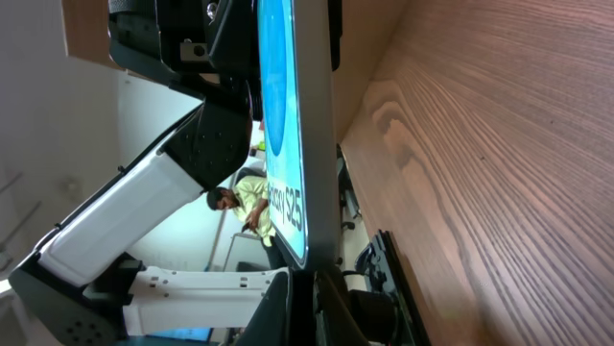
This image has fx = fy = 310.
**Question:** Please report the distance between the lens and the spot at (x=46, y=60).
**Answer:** 2.2 metres.

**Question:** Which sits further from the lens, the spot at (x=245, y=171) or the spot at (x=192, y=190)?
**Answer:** The spot at (x=245, y=171).

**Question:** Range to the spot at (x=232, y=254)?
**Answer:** 3.1 metres.

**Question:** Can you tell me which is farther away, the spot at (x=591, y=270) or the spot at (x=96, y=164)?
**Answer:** The spot at (x=96, y=164).

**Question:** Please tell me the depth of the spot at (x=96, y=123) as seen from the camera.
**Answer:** 2.5 metres.

